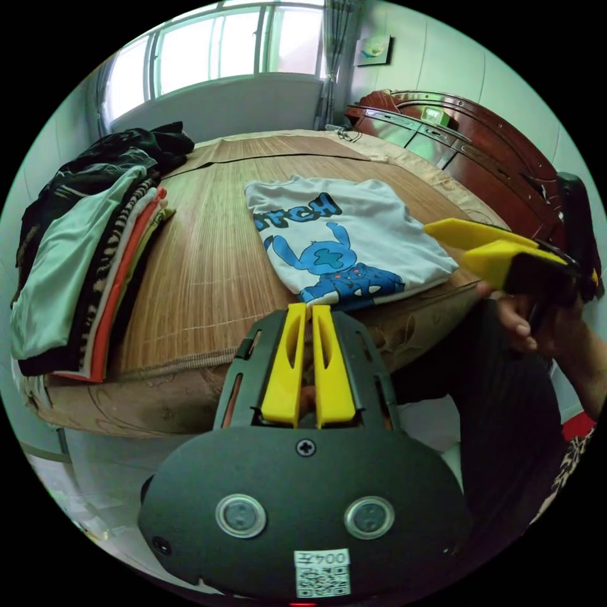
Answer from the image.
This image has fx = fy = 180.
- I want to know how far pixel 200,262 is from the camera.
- 273 millimeters
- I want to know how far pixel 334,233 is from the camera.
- 316 millimeters
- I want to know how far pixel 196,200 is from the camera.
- 394 millimeters
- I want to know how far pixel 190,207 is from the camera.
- 375 millimeters
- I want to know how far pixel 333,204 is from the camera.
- 362 millimeters
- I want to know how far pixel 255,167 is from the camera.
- 541 millimeters
